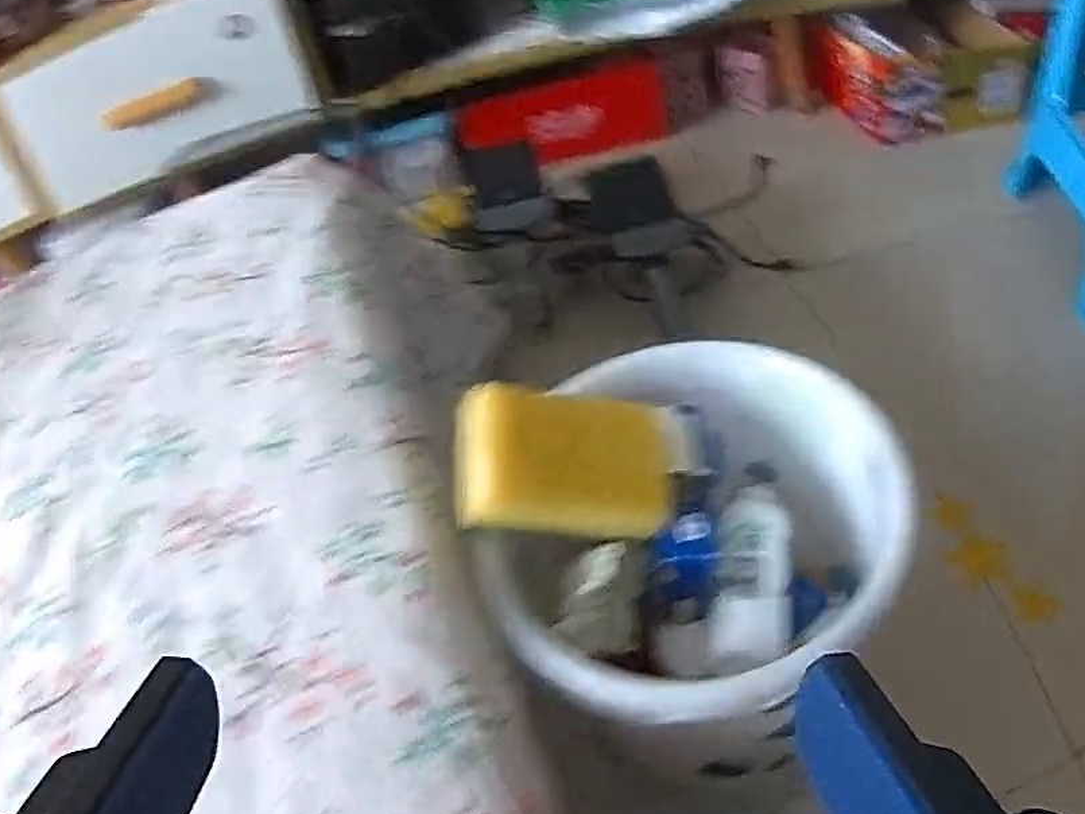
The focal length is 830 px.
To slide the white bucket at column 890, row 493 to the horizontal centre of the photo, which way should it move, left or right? left
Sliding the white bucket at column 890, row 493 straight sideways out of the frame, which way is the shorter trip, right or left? right
